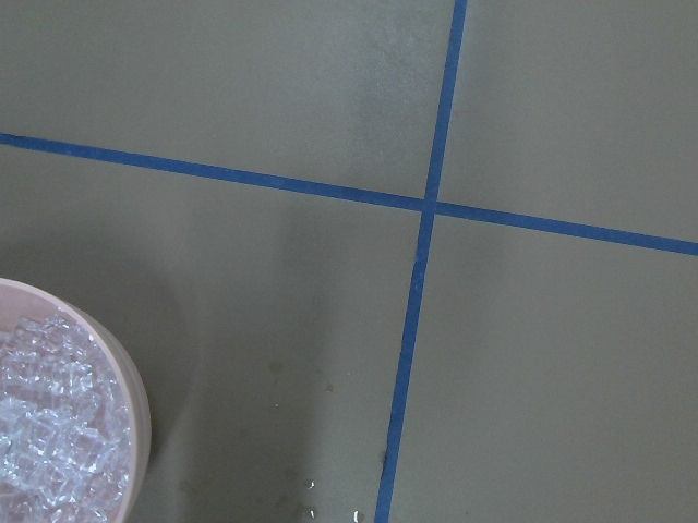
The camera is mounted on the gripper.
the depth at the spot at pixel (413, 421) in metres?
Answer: 0.376
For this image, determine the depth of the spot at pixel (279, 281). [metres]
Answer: 0.389
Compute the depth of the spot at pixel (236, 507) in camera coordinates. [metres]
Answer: 0.368
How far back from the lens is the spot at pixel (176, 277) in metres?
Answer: 0.390
